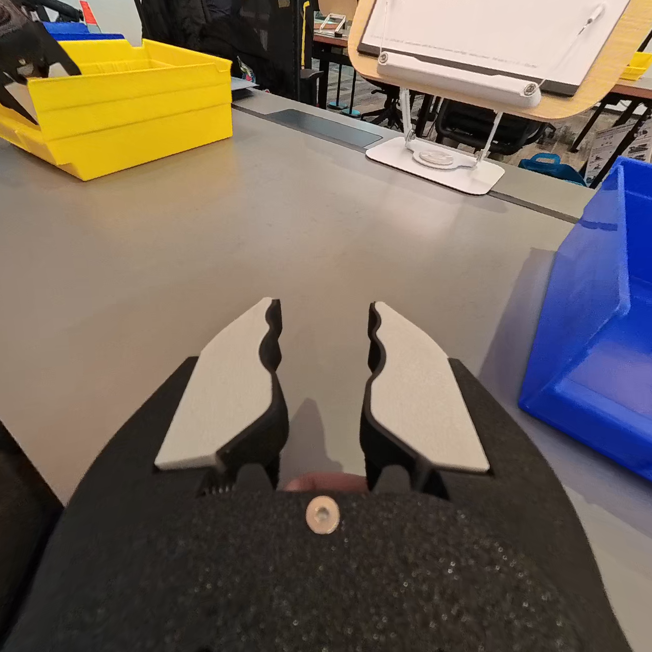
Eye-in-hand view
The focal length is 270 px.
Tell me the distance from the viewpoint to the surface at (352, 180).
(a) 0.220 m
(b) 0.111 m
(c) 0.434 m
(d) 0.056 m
c
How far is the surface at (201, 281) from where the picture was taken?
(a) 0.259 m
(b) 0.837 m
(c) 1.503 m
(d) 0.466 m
a
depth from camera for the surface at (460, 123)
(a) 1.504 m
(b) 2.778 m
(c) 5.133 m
a
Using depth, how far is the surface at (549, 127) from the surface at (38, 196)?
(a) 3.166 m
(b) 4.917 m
b
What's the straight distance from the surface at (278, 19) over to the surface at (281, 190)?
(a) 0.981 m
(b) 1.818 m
b
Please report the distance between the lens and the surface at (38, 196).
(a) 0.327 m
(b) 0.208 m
a
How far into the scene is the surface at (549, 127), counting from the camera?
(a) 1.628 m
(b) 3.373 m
b
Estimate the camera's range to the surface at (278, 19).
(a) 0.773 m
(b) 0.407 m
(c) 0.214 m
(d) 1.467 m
d
